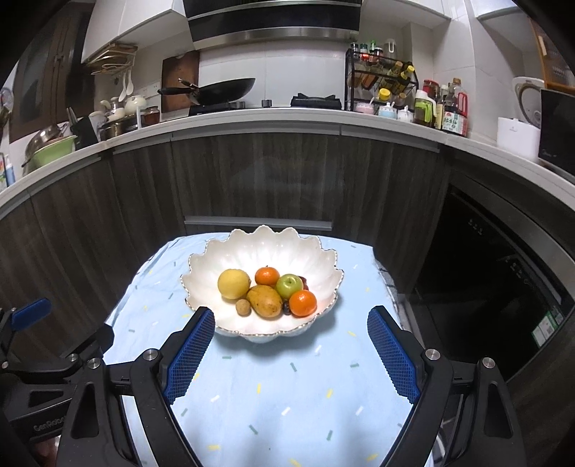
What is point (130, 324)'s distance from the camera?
1.040ft

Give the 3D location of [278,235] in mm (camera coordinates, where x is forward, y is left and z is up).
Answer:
(492, 27, 29)

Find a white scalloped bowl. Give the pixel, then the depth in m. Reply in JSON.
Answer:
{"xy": [265, 244], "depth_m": 0.491}

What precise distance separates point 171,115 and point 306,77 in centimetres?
82.1

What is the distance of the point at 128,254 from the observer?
2.981 ft

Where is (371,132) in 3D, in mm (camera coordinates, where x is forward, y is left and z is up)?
(585, -250, 360)

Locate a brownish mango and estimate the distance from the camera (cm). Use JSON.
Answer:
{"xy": [266, 300], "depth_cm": 34.9}

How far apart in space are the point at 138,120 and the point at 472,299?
1.734 metres

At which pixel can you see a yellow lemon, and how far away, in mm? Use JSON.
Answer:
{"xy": [233, 283], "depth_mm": 368}

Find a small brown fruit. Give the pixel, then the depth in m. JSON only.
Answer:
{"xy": [243, 307], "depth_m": 0.356}

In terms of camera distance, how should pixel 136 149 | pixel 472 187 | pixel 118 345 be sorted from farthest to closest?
pixel 136 149, pixel 472 187, pixel 118 345

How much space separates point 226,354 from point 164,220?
2.440 feet

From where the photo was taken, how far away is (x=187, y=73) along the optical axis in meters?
0.887

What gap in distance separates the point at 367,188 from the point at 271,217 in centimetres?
35.0

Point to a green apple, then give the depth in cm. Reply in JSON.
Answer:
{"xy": [289, 285], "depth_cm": 37.2}

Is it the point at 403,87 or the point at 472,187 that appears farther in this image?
the point at 403,87

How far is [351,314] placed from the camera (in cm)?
37.0

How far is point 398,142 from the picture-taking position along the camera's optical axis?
588 mm

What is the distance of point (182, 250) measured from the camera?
0.525m

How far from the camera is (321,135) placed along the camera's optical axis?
614mm

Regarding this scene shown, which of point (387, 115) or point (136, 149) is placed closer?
point (136, 149)

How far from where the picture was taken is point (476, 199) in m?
0.450

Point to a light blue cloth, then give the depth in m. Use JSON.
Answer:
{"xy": [287, 387], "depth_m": 0.261}
